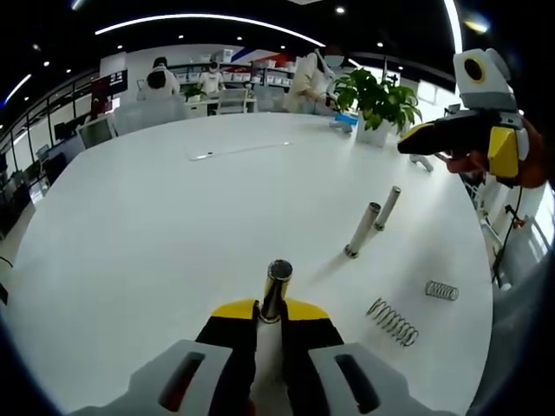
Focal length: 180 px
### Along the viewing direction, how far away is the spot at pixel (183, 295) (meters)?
0.121 meters

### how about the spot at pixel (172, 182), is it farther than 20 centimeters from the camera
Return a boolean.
true

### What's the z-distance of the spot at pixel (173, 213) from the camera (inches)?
7.7 inches

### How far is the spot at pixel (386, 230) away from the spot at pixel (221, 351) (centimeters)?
23.0 centimeters

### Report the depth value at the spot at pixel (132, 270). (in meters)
0.126 meters

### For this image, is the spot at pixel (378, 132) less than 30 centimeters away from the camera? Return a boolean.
false

